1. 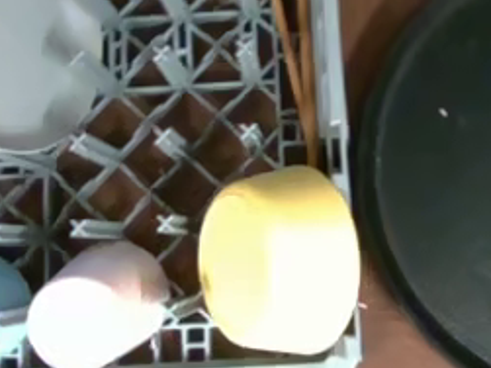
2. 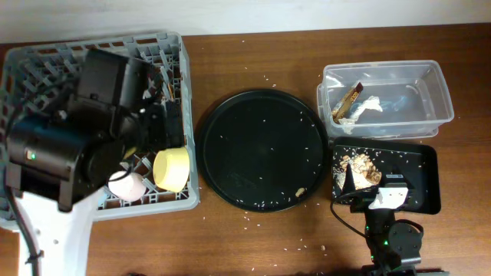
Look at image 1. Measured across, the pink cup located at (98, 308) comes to 0.06 meters.
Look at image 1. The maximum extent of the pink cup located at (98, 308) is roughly 0.10 meters.
